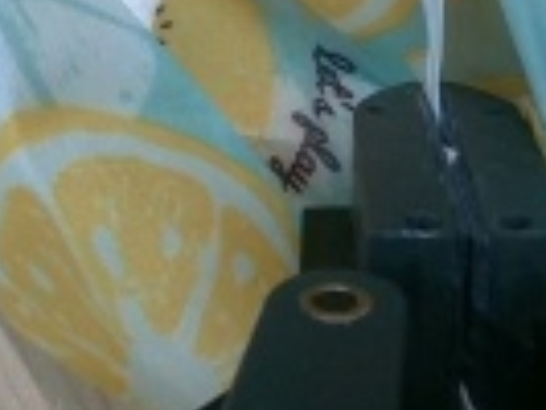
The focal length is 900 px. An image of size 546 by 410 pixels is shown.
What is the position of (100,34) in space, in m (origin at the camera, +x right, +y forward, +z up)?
(-0.020, 0.105, 0.020)

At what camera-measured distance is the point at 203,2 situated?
0.113 meters

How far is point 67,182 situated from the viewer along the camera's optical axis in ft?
0.400

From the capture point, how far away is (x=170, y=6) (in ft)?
0.369

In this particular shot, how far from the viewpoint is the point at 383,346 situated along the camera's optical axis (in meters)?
0.067

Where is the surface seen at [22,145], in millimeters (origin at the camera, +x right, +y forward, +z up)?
(-33, 123, 8)

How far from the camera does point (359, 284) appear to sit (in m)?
0.075

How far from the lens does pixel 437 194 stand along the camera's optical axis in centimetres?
8.4

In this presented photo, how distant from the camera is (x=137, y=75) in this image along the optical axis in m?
0.104

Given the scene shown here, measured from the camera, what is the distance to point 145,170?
4.00 inches

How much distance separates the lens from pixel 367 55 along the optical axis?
0.364ft
